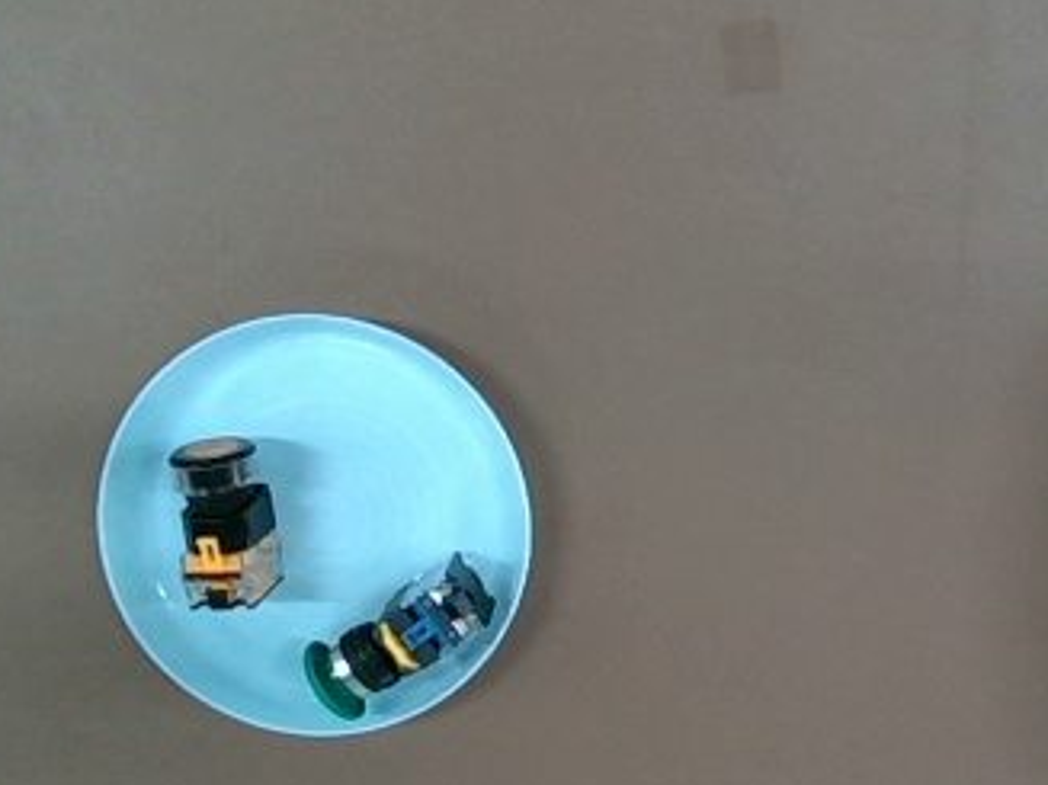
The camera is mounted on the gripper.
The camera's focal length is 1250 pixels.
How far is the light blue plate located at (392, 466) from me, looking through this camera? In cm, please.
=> 54.4
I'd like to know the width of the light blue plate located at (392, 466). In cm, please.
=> 18.5
